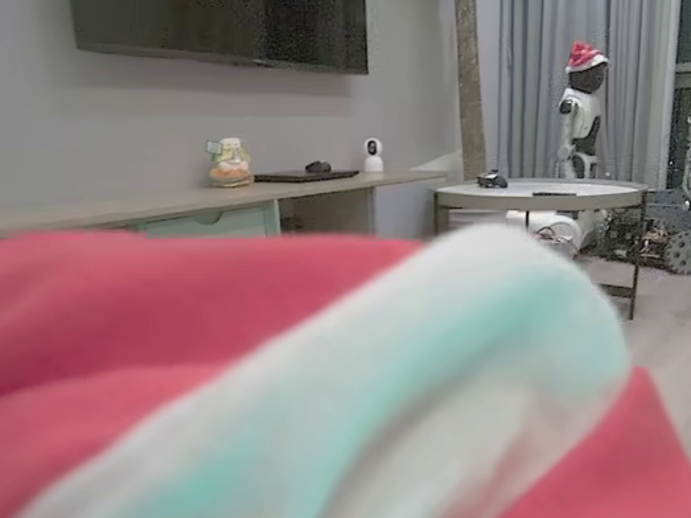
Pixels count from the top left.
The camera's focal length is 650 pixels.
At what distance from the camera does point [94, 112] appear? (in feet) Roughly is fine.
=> ~6 feet
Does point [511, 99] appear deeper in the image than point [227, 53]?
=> yes
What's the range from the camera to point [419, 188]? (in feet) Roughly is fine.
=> ~8 feet
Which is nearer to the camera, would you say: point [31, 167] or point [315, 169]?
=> point [31, 167]
